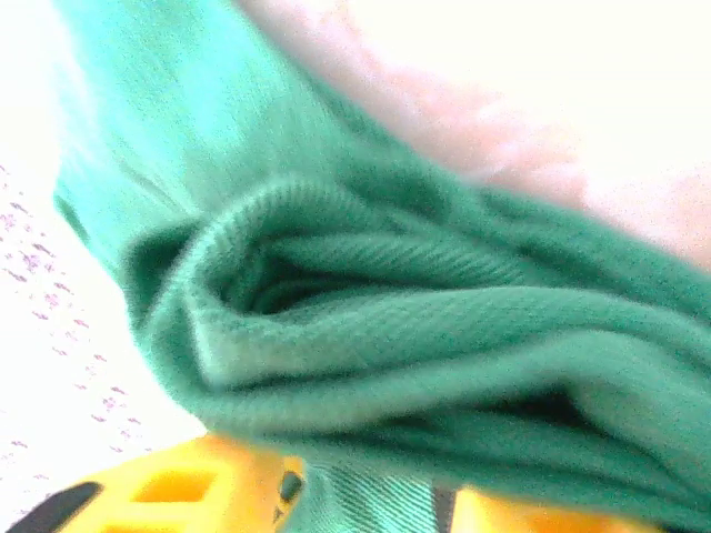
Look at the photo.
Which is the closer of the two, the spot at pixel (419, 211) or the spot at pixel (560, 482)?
spot at pixel (560, 482)
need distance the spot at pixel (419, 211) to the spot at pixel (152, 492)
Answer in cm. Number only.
7
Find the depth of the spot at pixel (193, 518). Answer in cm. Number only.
6
